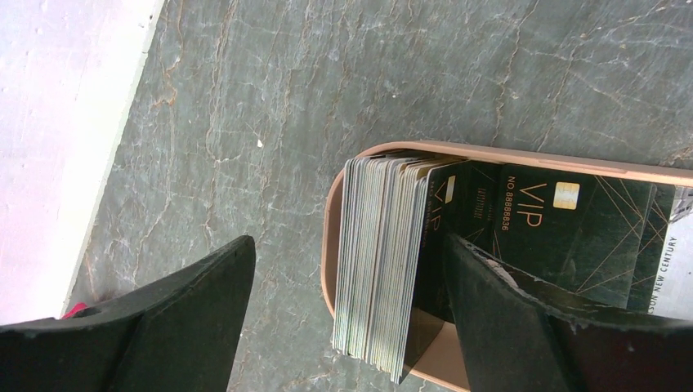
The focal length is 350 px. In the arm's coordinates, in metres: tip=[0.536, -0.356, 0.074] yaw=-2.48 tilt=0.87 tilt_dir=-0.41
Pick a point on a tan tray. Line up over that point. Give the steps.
Tan tray: at (439, 367)
Spot straight below the gripper: (347, 241)
Error right in the image ≈ 0.036 m
Error up in the image ≈ -0.058 m
Image right, in the arm's axes = (cos(yaw), sin(yaw)) = (cos(-2.48), sin(-2.48)) = (-0.789, -0.614)
Image up, in the arm's axes = (-sin(yaw), cos(yaw)) = (0.614, -0.789)
Move = error right × image right + error up × image up = 0.036 × (-0.789, -0.614) + (-0.058) × (0.614, -0.789) = (-0.064, 0.024) m
New position = tip + move = (0.536, -0.356) + (-0.064, 0.024) = (0.472, -0.332) m
Distance to move = √((-0.064)² + 0.024²) = 0.068 m
Already lined up (within 0.02 m)? 0.068 ≥ 0.02, so no
